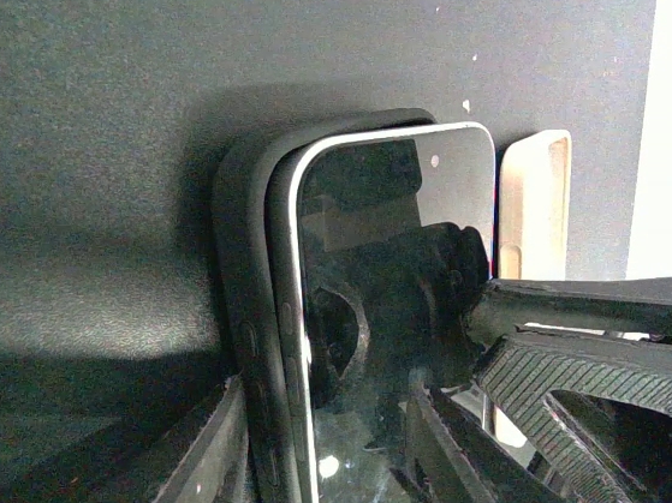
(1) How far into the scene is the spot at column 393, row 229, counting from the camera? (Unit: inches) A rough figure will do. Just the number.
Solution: 4
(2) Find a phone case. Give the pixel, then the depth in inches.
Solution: column 239, row 257, 3 inches
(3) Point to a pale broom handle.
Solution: not found
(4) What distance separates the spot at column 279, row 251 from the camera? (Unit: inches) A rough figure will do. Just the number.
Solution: 3
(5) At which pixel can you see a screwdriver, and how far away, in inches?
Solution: no screwdriver visible
